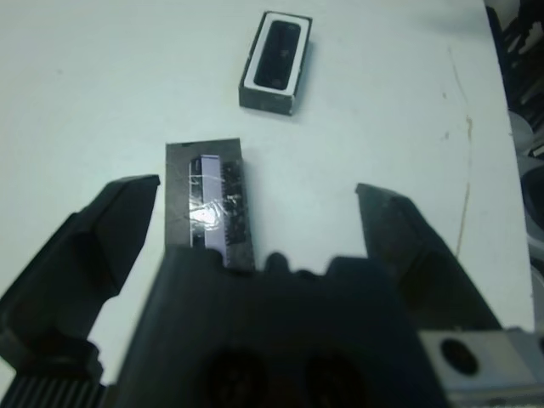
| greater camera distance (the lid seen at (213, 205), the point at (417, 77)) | the point at (417, 77) |
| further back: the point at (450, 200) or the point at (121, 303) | the point at (450, 200) |
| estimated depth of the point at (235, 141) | 0.182 m |
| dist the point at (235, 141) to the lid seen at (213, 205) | 0.051 m |
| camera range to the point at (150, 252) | 0.181 m |
